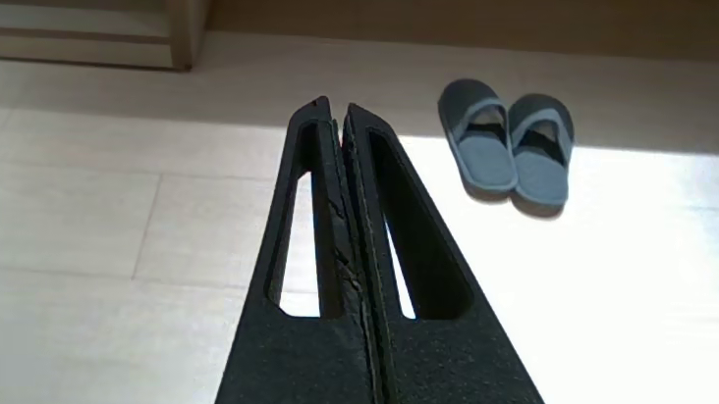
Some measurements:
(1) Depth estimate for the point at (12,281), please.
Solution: 813 millimetres
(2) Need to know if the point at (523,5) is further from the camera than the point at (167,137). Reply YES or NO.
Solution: YES
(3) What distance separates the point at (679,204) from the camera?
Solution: 1039 millimetres
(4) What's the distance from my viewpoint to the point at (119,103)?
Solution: 1055 millimetres
